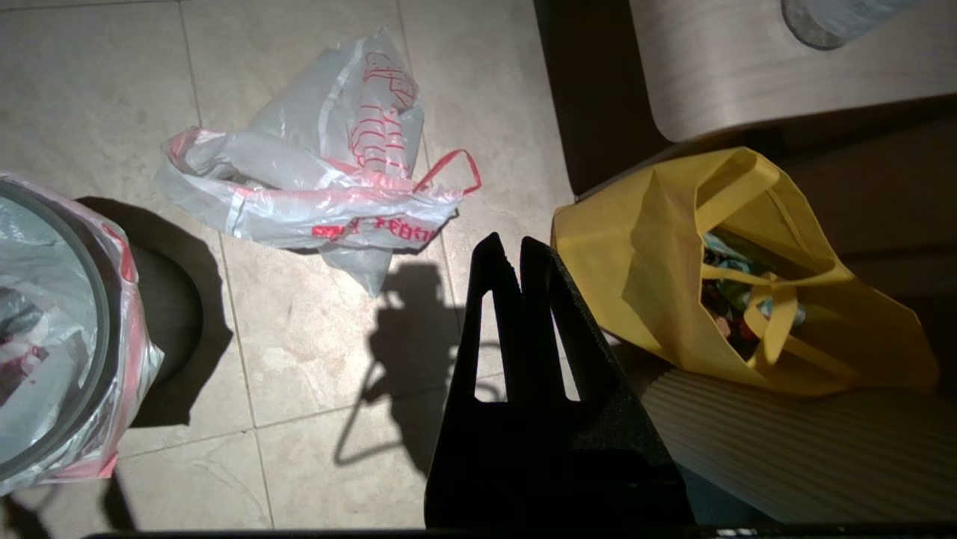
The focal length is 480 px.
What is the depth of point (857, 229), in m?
0.681
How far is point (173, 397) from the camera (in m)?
0.648
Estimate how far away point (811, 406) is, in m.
0.443
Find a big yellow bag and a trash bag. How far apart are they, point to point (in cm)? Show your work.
Big yellow bag: pixel (626, 236), depth ≈ 57.8 cm
Trash bag: pixel (297, 184), depth ≈ 49.0 cm
Offset in the image plane ≈ 36.5 cm
Depth offset = 57.8 − 49.0 = 8.8 cm
Distance = √(offset in the image plane² + depth offset²) = √(36.5² + 8.8²) = 37.5 cm
